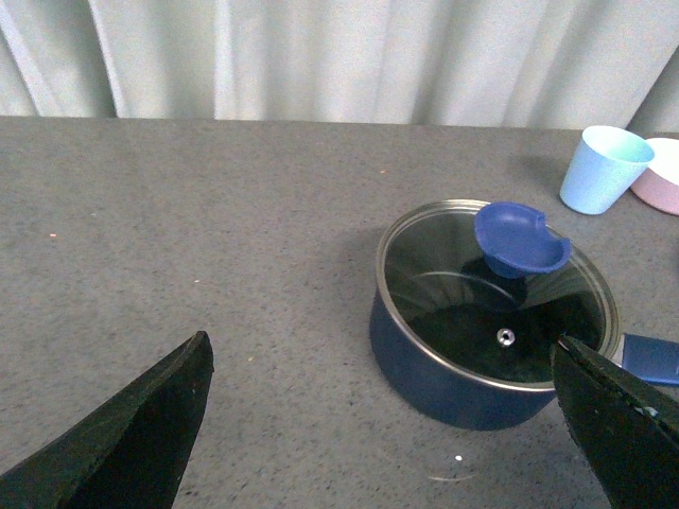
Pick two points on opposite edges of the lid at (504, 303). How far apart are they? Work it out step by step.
Physical span: about 16.7 cm
Edges: (380, 243), (610, 355)
Span in pixels = sqrt((610 - 380)^2 + (355 - 243)^2) = 256 px
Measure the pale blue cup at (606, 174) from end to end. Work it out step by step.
Physical span: about 10.2 cm
Edges: (591, 213), (624, 129)
Span in pixels = sqrt((624 - 591)^2 + (213 - 129)^2) = 90 px
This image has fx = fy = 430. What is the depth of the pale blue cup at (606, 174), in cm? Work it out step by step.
Depth = focal length * physical span / span in pixels = 430 * 10.2 / 90 = 48.7 cm
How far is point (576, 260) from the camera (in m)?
0.323
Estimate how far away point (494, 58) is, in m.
0.555
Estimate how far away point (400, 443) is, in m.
0.300
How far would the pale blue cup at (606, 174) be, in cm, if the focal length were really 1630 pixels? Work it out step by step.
Depth = focal length * physical span / span in pixels = 1630 * 10.2 / 90 = 184.7 cm
